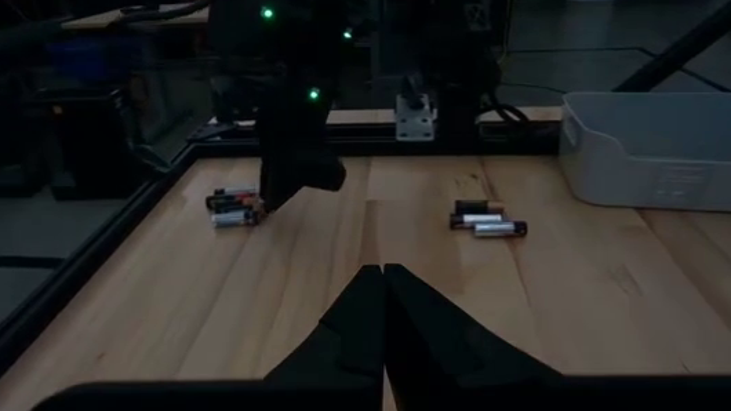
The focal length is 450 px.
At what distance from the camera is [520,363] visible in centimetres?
6.2

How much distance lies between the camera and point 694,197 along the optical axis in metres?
0.45

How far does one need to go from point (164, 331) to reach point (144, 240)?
0.14m

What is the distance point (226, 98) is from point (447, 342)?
1.167ft

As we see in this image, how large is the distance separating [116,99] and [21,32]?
131.8 centimetres

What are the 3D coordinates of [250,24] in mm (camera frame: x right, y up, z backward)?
(-88, 137, -333)

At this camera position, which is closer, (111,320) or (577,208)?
(111,320)

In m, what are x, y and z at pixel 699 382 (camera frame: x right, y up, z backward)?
(0.027, -0.014, -0.037)

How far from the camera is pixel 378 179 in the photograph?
21.49 inches

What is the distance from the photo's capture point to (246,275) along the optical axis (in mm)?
399

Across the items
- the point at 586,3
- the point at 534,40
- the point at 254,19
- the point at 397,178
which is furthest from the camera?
the point at 586,3

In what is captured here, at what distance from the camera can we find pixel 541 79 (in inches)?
128.75

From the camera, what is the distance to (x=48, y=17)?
322.1 centimetres

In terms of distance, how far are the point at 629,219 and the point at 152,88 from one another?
3326 millimetres

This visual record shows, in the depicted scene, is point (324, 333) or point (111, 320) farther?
point (111, 320)

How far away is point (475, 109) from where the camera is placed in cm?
57.2

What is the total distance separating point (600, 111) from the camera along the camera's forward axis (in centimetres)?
53.5

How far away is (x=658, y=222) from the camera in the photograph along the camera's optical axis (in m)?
0.45

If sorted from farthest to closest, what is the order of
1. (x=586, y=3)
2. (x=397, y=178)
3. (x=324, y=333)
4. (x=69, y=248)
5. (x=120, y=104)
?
(x=586, y=3)
(x=120, y=104)
(x=69, y=248)
(x=397, y=178)
(x=324, y=333)

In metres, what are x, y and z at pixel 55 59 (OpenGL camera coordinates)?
(-2.000, 0.939, -2.760)

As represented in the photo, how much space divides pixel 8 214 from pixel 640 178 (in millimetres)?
2743

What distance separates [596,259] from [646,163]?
0.377 feet

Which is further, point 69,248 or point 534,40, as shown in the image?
point 534,40
